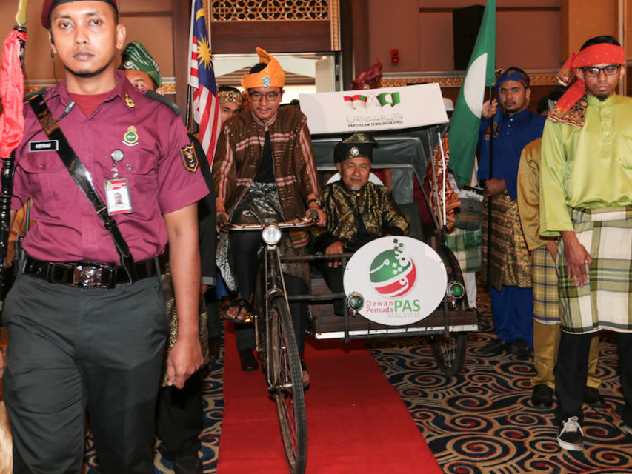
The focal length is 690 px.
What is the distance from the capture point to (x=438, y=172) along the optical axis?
13.7 ft

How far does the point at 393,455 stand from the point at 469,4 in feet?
22.3

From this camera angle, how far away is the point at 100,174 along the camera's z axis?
1802 millimetres

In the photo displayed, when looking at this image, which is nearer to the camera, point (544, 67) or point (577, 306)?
point (577, 306)

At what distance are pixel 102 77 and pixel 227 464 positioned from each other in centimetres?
186

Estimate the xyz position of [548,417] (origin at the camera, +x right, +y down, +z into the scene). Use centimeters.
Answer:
(118, 92, 349)

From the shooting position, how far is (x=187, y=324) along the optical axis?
6.34 feet

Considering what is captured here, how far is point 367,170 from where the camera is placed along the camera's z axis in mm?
4194

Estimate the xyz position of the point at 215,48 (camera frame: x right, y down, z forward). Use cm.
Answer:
(-123, -230, 837)

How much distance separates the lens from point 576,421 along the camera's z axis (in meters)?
3.15

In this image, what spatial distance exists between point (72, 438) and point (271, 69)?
8.18ft

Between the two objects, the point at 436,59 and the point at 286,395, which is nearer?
the point at 286,395

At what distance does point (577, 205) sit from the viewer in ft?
10.2

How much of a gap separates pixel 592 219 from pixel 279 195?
5.52 feet

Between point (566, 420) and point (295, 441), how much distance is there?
1276 mm

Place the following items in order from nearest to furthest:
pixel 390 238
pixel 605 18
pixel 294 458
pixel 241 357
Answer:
1. pixel 294 458
2. pixel 390 238
3. pixel 241 357
4. pixel 605 18

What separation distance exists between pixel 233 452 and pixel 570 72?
95.0 inches

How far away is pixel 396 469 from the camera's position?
2.93m

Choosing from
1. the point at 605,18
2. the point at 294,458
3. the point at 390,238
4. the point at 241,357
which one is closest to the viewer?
the point at 294,458

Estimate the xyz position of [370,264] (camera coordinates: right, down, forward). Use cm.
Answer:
(28, 14, 349)

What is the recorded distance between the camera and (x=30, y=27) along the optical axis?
8095 millimetres

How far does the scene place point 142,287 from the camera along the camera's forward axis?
1.88 metres
